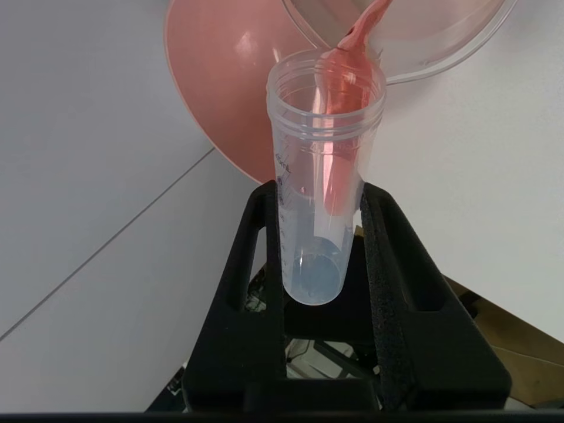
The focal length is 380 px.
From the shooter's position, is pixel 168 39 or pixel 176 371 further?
pixel 176 371

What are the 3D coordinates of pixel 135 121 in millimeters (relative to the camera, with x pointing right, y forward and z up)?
(-132, 343, 81)

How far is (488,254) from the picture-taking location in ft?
1.01

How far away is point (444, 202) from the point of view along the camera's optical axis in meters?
0.30

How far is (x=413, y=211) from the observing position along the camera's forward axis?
0.33 meters

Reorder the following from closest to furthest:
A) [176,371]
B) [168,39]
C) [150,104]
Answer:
[168,39] → [150,104] → [176,371]

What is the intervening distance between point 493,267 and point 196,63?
0.29 metres

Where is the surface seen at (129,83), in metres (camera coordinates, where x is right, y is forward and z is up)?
(-0.127, 0.317, 0.107)

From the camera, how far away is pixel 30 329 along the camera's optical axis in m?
0.36

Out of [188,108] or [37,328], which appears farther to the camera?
[37,328]

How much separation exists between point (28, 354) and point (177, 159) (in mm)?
239

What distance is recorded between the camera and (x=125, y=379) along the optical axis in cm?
54.2

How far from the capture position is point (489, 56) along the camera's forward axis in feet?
0.66

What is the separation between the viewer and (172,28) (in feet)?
0.77

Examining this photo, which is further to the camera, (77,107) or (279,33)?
(77,107)

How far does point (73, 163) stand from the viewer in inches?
12.23

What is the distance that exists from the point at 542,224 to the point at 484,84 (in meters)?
0.11

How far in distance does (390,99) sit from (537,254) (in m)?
0.16

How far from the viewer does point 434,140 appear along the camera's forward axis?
262 millimetres

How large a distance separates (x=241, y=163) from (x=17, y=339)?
26.7 centimetres

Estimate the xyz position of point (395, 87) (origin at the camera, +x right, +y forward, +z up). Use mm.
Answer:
(77, 253, 84)

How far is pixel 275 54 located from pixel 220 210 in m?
0.31

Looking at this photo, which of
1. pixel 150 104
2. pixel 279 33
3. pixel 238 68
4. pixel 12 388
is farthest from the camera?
pixel 12 388
